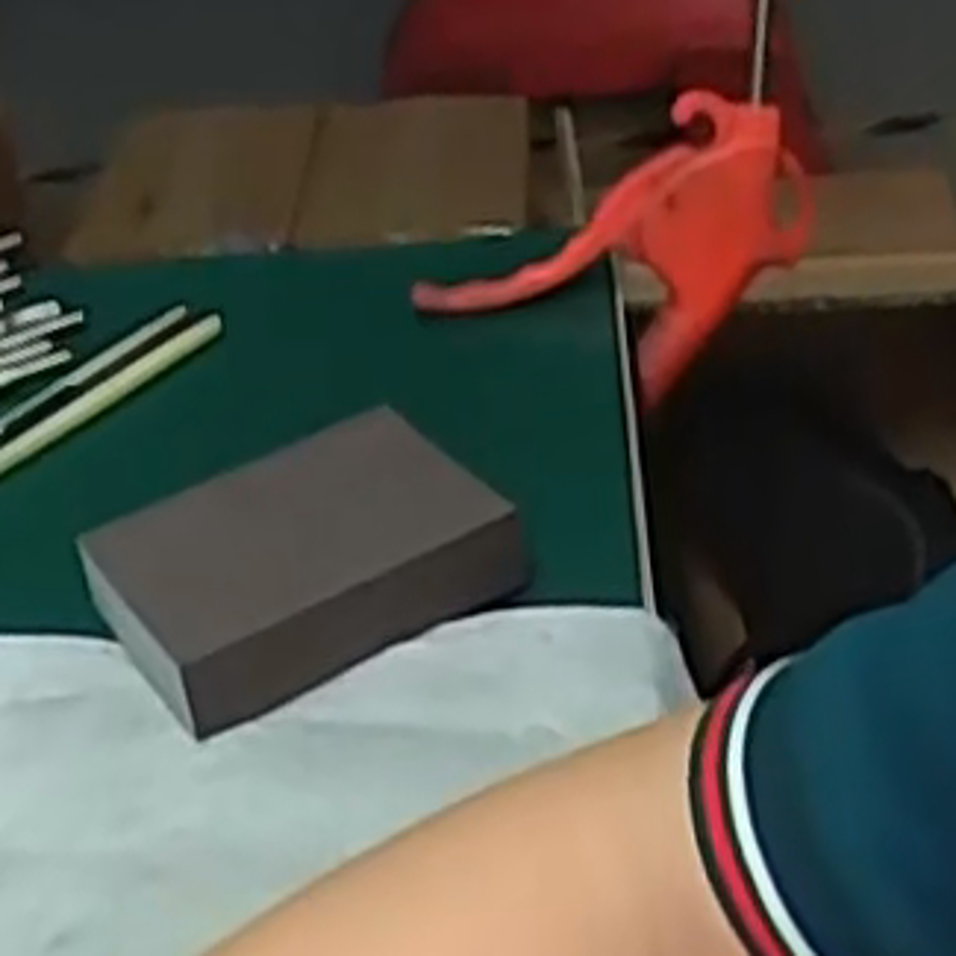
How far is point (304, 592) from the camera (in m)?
0.47
